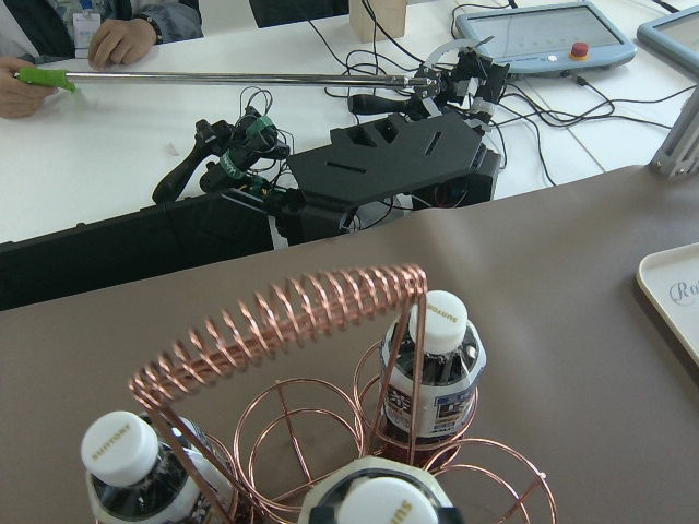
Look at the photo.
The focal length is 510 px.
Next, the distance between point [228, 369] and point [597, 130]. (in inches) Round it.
35 inches or so.
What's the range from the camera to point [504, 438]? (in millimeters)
445 millimeters from the camera.
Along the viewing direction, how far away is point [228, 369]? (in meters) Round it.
0.14 meters or so.
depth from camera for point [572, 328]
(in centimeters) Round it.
The depth is 51 centimeters.
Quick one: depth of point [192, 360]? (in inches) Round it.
That's 5 inches.
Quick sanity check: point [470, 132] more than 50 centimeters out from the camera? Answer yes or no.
yes
